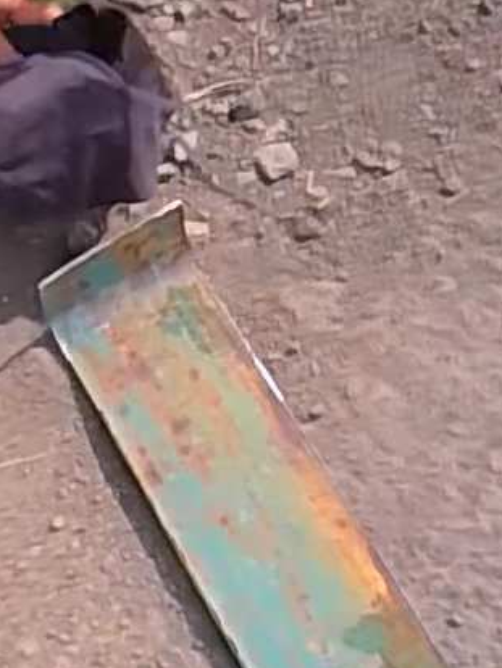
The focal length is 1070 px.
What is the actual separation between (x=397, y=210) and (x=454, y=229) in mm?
34

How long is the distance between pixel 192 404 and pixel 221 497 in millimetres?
54

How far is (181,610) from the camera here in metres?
0.557

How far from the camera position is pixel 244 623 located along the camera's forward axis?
1.798 ft

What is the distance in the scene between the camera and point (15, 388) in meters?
0.588

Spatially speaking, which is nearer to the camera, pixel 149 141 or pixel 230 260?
pixel 149 141

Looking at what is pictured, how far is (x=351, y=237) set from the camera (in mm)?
628

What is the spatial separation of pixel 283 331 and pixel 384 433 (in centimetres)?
8.0

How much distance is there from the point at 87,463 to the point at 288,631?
13.8cm

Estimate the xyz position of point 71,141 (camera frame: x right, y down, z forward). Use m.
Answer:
(-0.090, -0.097, 0.530)

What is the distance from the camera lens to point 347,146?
64.5 centimetres

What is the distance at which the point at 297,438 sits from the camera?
583 mm

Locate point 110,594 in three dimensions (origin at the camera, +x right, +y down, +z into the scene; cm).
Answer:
(-7.4, 13.6, 56.0)

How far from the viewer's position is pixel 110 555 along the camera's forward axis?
0.567m

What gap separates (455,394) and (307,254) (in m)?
0.115

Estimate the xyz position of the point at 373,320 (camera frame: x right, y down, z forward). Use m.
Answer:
(0.069, -0.008, 0.610)

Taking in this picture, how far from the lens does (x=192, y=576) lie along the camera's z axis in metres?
0.556

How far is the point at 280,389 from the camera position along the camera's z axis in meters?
0.595

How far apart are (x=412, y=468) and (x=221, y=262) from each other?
158 millimetres
